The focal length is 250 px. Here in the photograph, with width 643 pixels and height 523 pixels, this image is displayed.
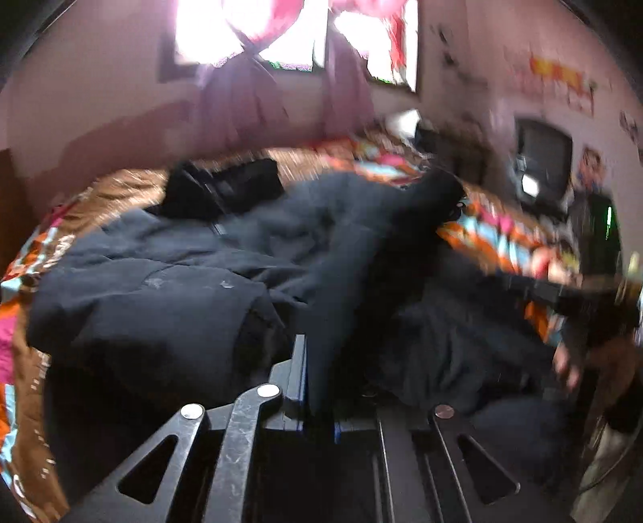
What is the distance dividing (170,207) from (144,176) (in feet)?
1.71

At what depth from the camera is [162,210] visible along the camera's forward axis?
1.160 ft

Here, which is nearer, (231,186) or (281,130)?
(231,186)

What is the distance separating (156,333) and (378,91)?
1758 mm

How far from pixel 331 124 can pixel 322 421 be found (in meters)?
1.44

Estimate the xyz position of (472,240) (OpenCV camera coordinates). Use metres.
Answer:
(0.404, -0.101, 0.546)

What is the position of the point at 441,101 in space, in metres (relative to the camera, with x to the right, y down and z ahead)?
(1.070, -1.539, 1.520)

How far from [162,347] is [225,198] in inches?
14.10

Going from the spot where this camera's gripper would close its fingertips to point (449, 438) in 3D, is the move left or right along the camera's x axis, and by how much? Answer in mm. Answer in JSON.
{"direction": "right", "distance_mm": 36}

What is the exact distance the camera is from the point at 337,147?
113.2 cm

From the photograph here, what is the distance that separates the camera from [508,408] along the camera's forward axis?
128 mm

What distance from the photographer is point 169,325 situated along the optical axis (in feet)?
0.36

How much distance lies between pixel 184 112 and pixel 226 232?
97.8cm

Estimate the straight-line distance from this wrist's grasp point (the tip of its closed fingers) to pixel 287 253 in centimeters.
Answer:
18.3

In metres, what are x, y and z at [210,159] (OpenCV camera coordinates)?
(-0.457, -0.511, 0.899)

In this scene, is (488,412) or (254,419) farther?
(488,412)

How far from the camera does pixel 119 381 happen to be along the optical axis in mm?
91

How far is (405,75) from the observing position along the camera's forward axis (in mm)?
1295

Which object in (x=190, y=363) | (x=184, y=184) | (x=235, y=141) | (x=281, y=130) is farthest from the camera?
(x=281, y=130)

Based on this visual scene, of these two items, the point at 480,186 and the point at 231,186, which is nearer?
the point at 231,186

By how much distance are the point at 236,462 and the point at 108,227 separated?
41.9 cm

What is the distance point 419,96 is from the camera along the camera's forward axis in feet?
4.61

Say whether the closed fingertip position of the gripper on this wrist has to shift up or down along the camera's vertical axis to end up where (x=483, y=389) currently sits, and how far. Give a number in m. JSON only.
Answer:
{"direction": "down", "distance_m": 0.053}

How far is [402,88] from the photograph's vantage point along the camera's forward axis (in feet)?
4.28

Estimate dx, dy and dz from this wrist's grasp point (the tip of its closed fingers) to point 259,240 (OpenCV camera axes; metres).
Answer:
(-0.076, -0.086, 0.189)

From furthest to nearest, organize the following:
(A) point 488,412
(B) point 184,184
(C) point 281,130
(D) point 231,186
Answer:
(C) point 281,130, (D) point 231,186, (B) point 184,184, (A) point 488,412

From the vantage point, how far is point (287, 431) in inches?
2.43
